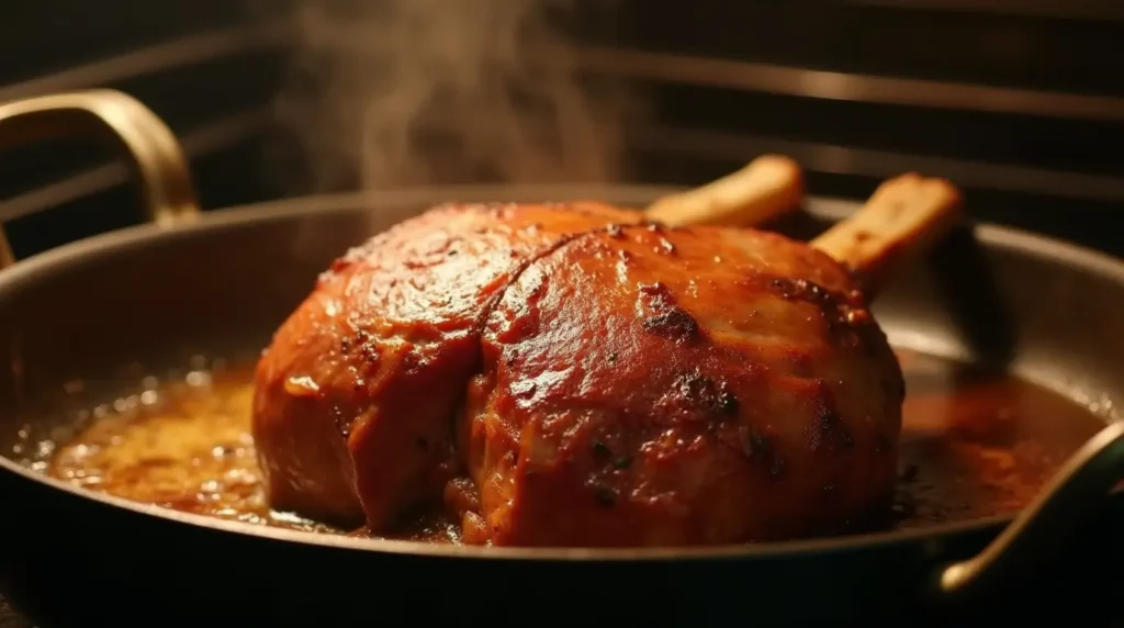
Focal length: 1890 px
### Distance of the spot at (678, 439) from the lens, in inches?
16.7

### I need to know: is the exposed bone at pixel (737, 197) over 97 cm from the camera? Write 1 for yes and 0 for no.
0

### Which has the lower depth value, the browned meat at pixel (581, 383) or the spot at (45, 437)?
browned meat at pixel (581, 383)

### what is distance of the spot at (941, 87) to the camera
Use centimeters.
80.9

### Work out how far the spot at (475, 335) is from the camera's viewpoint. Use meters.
0.456

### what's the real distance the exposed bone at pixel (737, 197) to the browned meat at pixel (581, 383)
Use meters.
0.183

